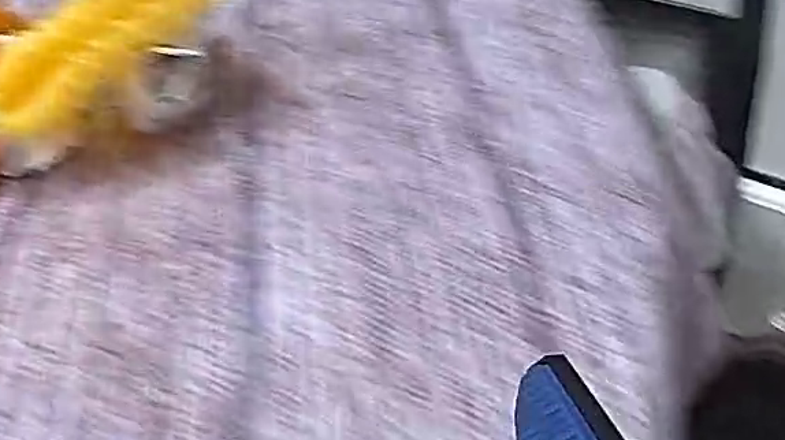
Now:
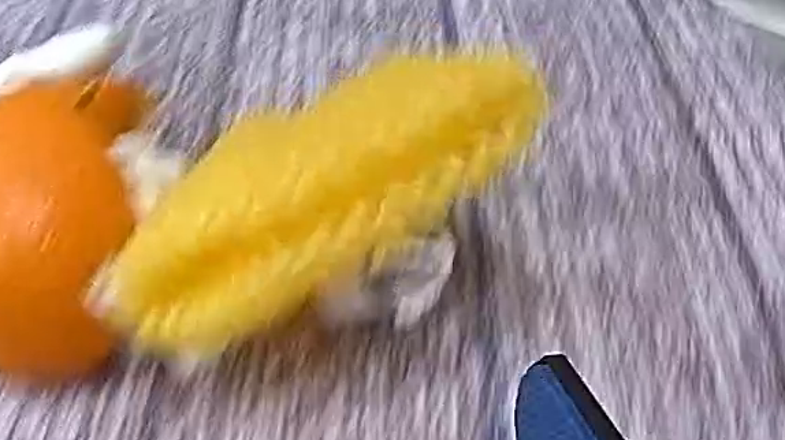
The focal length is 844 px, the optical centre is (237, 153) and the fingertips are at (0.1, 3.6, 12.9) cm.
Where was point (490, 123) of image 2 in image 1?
out of view
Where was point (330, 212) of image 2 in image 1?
[106, 31]
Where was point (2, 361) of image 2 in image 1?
out of view
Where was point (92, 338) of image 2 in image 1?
out of view
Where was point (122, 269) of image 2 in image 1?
out of view
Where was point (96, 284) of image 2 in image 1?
out of view
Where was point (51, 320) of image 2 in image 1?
out of view
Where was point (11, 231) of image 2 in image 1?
out of view
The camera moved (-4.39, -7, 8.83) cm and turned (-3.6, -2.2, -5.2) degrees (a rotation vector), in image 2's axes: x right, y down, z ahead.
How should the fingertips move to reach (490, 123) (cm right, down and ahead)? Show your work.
Same point in image 1: out of view, so can't triangulate
Depth by eye ≈ 16.4 cm
Right of the camera ≈ 5.1 cm
Down from the camera ≈ -0.6 cm
Offset = (right, down, depth) - fingertips = (5.1, -0.6, 16.4) - (0.1, 3.6, 12.9) = (5.0, -4.2, 3.5) cm
If I closed now, would that point be between the fingertips? no
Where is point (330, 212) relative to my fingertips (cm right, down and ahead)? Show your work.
Same point in image 1: (106, 31)
Lens distortion: small
Without the rotation = (106, 31) rotated by (3.6, 2.2, 5.2) degrees = (152, -33)
Disparity in y = -33 - 212 = -245 px
Pixels from centre = -33 - 153 = -186 px
Depth = (focal length × move down - pixels from centre × move ahead) / disparity = (844 × (-7) - (-186) × 8.83) / (-245) = (-5908 - (-1642.38)) / (-245) = -4265.62 / (-245) = 17.4 cm
Right of the camera = (x - centre x) × depth / focal length = (330 - 237) × 17.4 / 844 = 1.9 cm
Down from the camera = (y - centre y) × depth / focal length = (212 - 153) × 17.4 / 844 = 1.2 cm
Offset = (right, down, depth) - fingertips = (1.9, 1.2, 17.4) - (0.1, 3.6, 12.9) = (1.8, -2.4, 4.5) cm
If I closed now, would that point be between the fingertips? no
